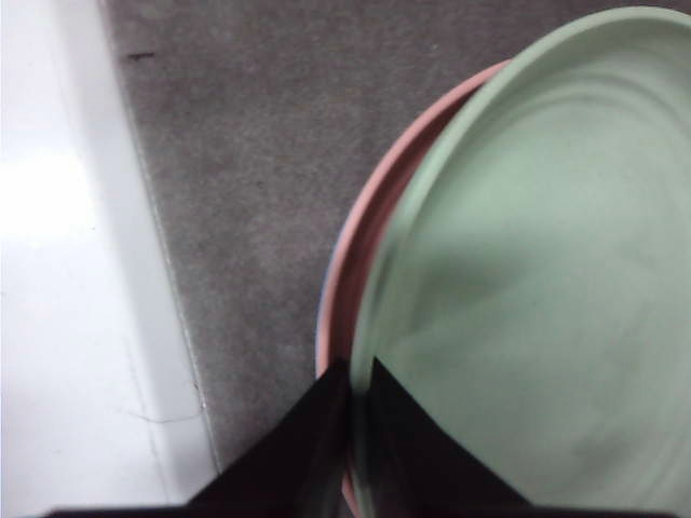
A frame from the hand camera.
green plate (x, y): column 540, row 271
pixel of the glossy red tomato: not in this picture
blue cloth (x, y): not in view
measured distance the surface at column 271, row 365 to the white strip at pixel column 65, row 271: 0.072 meters
